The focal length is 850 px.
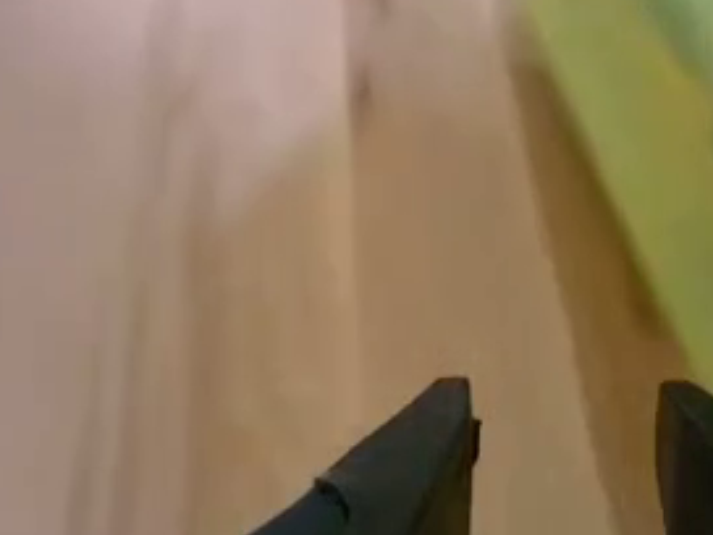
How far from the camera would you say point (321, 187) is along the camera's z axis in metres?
0.177

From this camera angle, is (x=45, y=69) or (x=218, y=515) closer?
(x=218, y=515)

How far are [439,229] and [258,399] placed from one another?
0.184 ft

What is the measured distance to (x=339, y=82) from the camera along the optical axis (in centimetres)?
20.1

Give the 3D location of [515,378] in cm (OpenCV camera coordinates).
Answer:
(3.0, 2.1, 15.7)

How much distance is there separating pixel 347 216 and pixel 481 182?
0.114ft

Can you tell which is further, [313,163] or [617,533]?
[313,163]

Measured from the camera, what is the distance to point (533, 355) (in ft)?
0.528

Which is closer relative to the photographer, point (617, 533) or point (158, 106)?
point (617, 533)

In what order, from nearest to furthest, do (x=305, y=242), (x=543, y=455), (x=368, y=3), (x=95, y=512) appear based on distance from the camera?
(x=95, y=512), (x=543, y=455), (x=305, y=242), (x=368, y=3)

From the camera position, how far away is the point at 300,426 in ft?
0.464

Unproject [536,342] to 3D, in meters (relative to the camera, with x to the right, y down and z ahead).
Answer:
(0.035, 0.015, 0.164)

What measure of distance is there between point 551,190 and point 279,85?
66 millimetres

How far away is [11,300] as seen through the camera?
146 millimetres

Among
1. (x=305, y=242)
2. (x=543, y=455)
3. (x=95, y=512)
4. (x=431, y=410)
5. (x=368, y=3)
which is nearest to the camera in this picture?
(x=431, y=410)

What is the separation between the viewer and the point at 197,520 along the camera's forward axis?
0.422ft

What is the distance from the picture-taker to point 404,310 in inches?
6.36

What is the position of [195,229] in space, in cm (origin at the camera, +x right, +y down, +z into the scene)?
(-2.9, -0.7, 16.4)

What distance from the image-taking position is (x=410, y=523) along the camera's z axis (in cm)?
6.7

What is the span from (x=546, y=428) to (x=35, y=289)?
0.089 metres

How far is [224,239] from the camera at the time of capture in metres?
0.163

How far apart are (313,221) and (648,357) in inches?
2.87
